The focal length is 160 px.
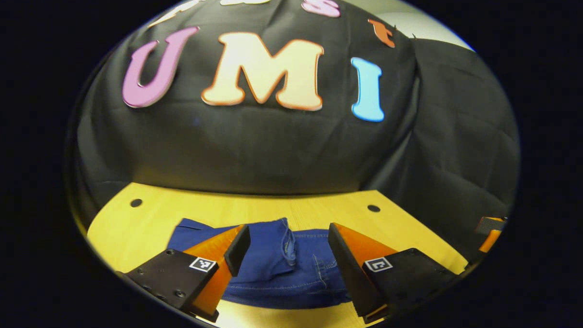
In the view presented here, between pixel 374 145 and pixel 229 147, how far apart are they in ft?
1.733

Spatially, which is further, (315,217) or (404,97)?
(404,97)

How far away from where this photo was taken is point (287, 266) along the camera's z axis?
0.745 ft

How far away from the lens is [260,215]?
1.364 ft

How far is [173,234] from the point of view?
24.3 cm

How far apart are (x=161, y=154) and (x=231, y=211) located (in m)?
0.306

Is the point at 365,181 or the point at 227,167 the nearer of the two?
the point at 227,167

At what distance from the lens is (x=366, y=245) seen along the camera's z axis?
0.089 m

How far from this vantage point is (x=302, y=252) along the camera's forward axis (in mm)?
275

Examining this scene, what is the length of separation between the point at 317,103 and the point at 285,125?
12.6 cm

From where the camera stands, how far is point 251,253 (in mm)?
242

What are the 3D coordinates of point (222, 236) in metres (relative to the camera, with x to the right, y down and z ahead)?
(-0.058, 0.069, 0.106)

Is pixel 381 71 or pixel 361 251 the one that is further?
pixel 381 71

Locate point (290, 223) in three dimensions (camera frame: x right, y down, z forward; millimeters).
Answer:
(-4, 189, 405)

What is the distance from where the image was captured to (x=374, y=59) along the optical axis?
41.3 centimetres

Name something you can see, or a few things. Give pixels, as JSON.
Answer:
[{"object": "counter", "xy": [128, 224]}]

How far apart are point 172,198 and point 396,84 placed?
1028mm

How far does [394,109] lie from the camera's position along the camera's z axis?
520 mm
